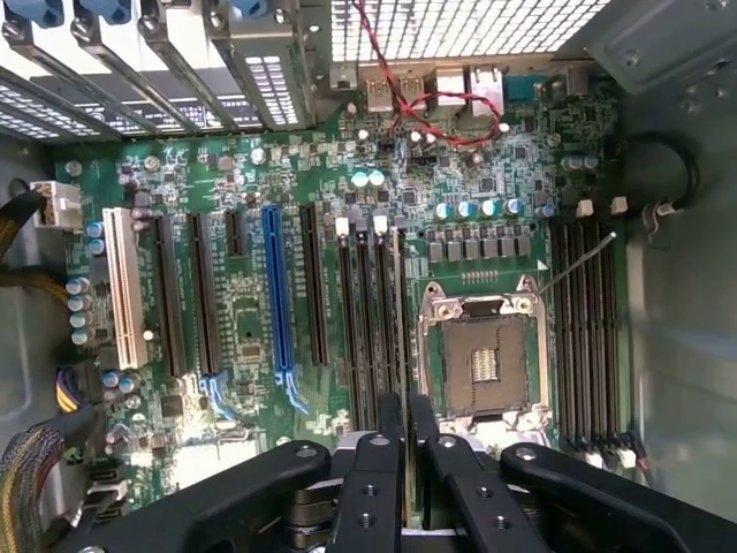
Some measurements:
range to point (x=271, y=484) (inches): 3.6
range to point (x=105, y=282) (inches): 9.9
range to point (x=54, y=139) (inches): 9.4
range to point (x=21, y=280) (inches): 8.6
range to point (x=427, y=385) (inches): 10.5
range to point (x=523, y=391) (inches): 10.7
